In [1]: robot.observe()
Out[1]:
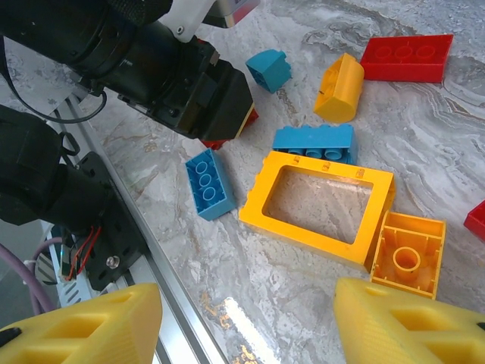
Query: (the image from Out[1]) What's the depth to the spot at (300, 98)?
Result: The estimated depth of the spot at (300, 98) from the camera is 300 mm.
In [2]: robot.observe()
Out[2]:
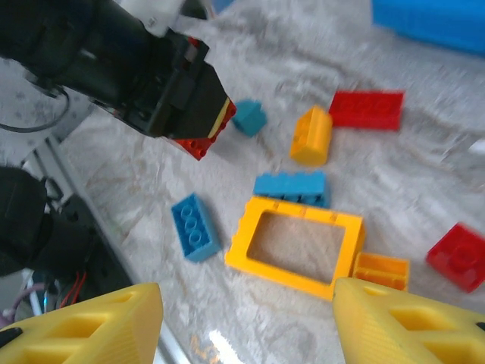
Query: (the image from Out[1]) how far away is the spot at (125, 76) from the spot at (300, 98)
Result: A string stretched from the spot at (300, 98) to the spot at (125, 76) would measure 177 mm.
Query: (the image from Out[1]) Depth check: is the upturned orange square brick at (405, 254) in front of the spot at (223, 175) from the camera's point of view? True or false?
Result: True
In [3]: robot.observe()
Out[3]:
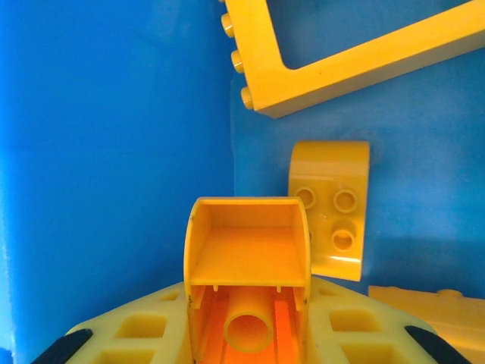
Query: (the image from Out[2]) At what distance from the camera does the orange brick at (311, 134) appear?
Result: Seen from the camera, the orange brick at (311, 134) lies at a depth of 270 mm.
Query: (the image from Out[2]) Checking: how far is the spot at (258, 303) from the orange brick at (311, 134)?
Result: From the spot at (258, 303) to the orange brick at (311, 134) it is 155 mm.
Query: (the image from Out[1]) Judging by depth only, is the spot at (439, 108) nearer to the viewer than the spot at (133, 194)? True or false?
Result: True
